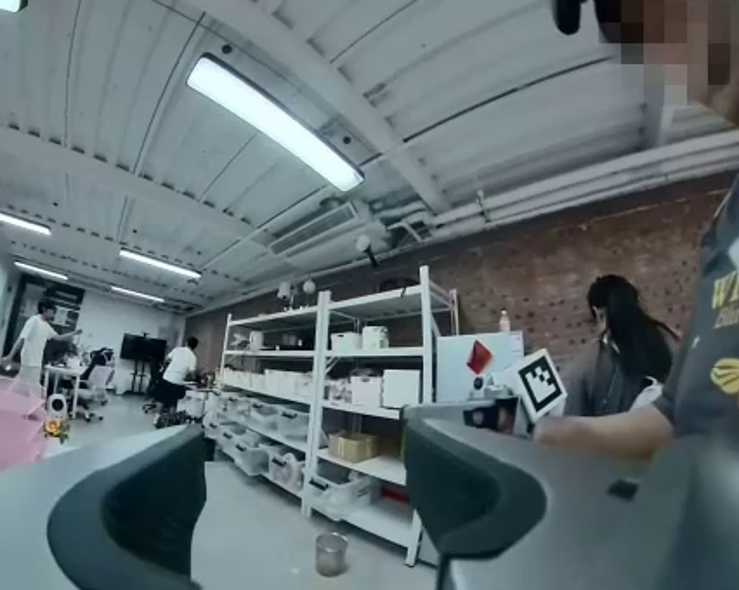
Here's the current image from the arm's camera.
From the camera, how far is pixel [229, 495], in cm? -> 180.5
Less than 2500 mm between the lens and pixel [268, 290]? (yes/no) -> no
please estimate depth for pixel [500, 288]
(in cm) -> 218.0
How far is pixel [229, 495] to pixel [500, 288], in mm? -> 3004
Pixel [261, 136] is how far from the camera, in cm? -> 168.2
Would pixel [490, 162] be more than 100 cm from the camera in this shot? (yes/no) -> yes
